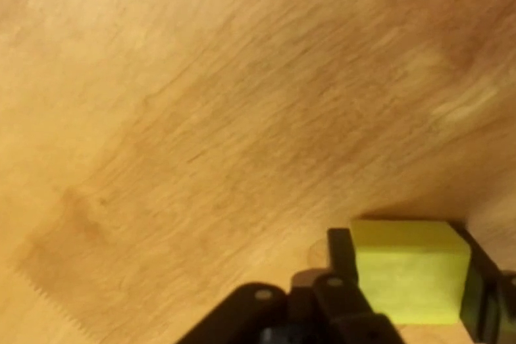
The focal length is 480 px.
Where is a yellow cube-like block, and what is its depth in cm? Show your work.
Position in the image: (412, 284)
Endpoints: (409, 324), (410, 220)
Size in the image = √((410 - 409)² + (324 - 220)²) = 104 px
Actual size ≈ 3.5 cm
Depth = focal length · actual size / size in the image = 480 · 3.5 / 104 = 16.2 cm
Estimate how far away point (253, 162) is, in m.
0.177
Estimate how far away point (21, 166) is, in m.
0.206
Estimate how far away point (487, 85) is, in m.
0.146
